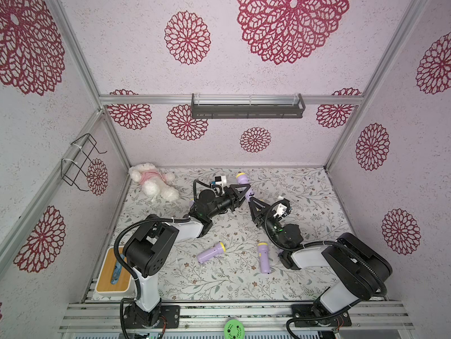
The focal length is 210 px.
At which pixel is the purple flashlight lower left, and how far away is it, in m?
(219, 247), 0.886 m
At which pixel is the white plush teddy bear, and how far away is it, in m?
(154, 183), 0.932 m
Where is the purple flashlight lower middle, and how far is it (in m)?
(263, 247), 0.889 m
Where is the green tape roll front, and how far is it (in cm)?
(233, 328), 69.2 cm
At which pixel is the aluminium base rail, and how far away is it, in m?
(94, 316), 0.772 m
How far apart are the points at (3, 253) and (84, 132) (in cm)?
51.2
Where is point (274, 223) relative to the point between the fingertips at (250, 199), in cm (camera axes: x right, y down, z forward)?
7.6, 8.2, -6.0
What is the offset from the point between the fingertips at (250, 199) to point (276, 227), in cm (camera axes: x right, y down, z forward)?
8.1, 9.4, -6.5
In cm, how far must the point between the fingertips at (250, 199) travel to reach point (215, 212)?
14.1
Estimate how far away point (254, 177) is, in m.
1.198
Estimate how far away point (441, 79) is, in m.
0.640
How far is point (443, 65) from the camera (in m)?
0.635
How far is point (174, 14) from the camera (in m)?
0.725
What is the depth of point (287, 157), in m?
1.241
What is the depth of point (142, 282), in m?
0.547
